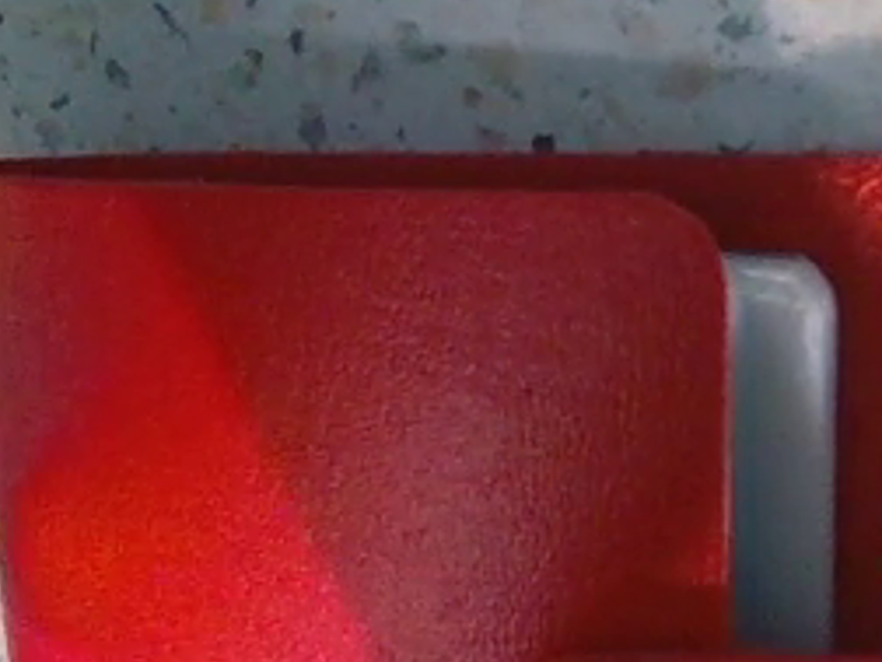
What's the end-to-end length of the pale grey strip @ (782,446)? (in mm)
27 millimetres.
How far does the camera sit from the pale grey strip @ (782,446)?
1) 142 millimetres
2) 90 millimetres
2)
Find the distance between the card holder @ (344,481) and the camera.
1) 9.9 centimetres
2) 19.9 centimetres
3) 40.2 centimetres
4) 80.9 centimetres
1)
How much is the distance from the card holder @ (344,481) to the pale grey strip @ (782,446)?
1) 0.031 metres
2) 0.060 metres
1)
